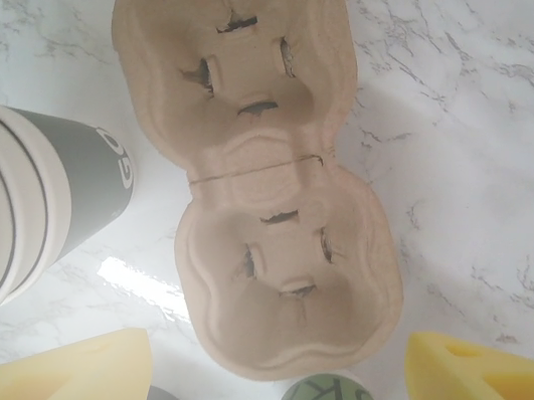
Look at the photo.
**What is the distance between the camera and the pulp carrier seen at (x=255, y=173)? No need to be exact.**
Maybe 184 millimeters.

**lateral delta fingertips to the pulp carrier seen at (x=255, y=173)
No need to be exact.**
I'd say 11 millimeters to the left.

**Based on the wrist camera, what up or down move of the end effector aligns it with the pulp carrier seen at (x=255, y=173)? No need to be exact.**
Nudge it 5 millimeters up.

